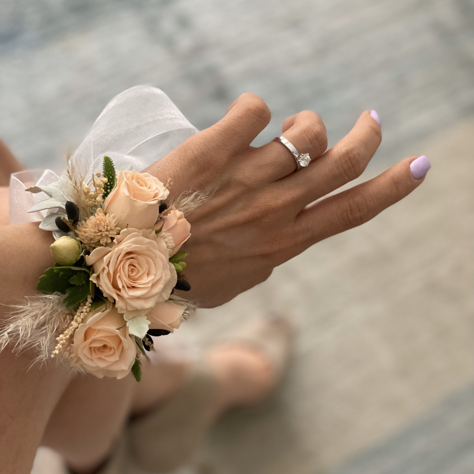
[INFO] the green foliage sprig at (71, 284) grip opening: 2.2 centimeters
